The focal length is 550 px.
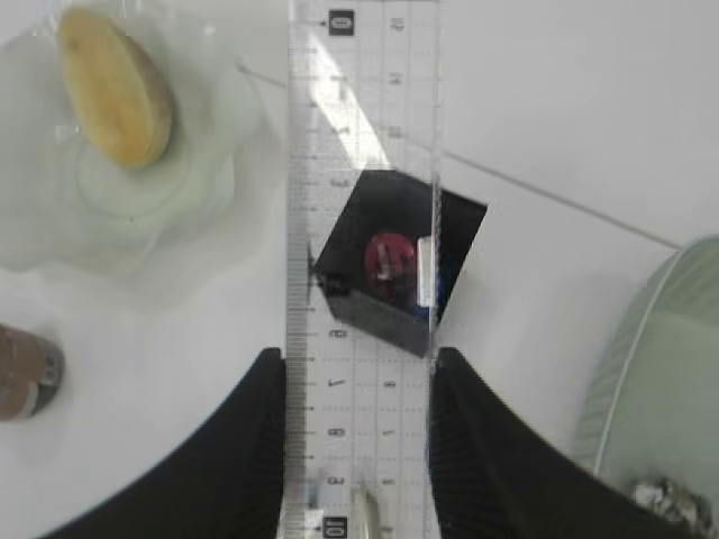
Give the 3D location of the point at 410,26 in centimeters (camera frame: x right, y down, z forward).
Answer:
(1.0, -4.4, 11.1)

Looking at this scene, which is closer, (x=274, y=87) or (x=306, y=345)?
(x=306, y=345)

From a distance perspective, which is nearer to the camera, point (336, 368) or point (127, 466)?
point (336, 368)

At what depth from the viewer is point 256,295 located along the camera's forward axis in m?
0.398

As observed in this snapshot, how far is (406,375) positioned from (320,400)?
18 millimetres

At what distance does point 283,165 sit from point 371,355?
33.9 centimetres

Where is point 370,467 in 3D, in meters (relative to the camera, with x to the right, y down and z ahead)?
(0.002, 0.044, 0.112)

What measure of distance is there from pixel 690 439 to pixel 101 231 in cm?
42.8

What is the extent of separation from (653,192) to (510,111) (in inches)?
4.77

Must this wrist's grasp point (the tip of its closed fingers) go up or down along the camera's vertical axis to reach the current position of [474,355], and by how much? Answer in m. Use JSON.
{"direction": "down", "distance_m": 0.047}

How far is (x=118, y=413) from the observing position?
0.375m

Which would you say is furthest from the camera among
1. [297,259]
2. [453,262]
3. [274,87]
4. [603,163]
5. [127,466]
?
[274,87]

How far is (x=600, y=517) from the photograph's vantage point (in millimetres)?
62

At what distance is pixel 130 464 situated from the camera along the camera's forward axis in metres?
0.363

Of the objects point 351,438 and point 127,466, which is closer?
point 351,438

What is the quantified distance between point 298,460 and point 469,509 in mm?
44

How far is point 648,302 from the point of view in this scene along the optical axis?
0.288 metres

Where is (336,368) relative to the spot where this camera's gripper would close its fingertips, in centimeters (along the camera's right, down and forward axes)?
(-0.4, -0.1, -0.9)

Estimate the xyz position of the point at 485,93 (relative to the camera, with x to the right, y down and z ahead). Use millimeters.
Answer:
(100, -124, 444)

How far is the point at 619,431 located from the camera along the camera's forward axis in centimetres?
35.3

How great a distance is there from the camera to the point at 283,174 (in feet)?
1.416

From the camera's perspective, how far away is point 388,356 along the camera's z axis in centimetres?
11.3

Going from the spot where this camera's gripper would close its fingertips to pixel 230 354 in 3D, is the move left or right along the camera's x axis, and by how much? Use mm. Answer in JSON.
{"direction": "left", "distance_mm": 90}

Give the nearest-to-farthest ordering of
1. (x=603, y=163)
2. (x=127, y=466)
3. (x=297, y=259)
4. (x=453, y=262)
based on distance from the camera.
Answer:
(x=297, y=259) < (x=453, y=262) < (x=127, y=466) < (x=603, y=163)

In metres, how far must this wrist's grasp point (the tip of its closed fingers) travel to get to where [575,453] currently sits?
0.245

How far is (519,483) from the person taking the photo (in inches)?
2.76

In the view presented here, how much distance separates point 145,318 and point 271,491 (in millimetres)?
339
